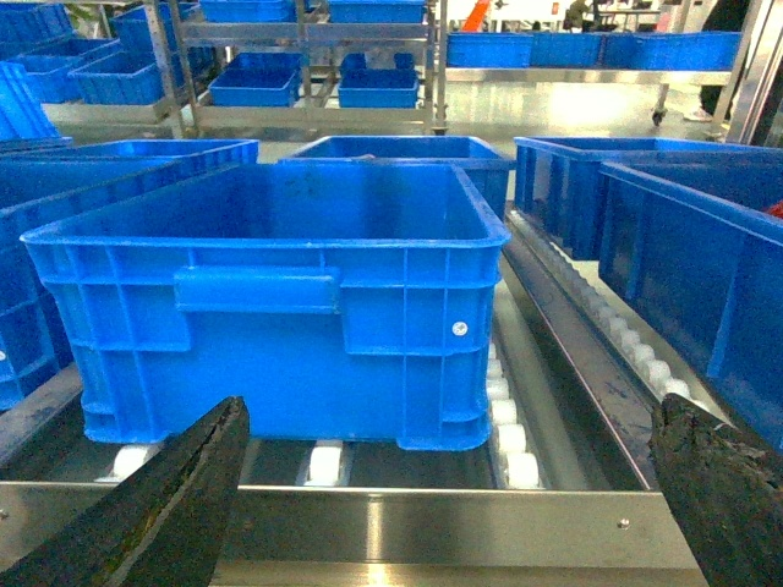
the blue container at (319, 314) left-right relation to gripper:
left
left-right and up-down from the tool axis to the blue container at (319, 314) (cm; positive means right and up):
-7, -10
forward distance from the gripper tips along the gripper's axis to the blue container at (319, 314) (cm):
20
